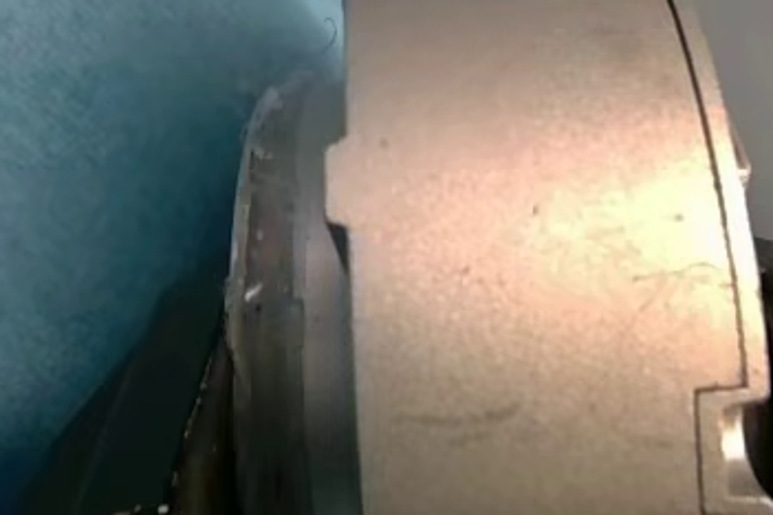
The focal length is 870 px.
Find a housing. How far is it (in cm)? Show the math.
Pixel: (536, 287)
Opposite edges: (351, 307), (754, 267)
Apparent size = sqrt((754 - 351)**2 + (307 - 267)**2) = 405 px
Real size ~ 3.1 cm
Depth = focal length * real size / apparent size = 870 * 3.1 / 405 = 6.7 cm
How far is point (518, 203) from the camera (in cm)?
6.6
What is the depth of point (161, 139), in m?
0.107
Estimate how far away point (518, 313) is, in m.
0.063
